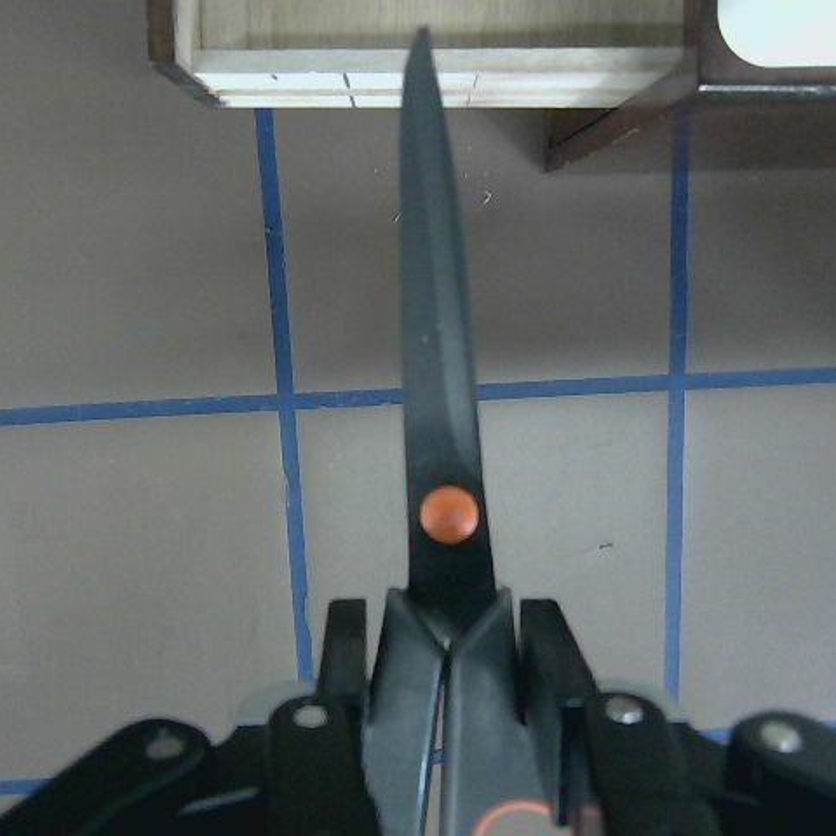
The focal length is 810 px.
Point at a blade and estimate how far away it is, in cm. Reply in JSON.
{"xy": [450, 575], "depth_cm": 14.3}
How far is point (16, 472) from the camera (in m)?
0.48
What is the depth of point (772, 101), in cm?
26.5
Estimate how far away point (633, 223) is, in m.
0.48
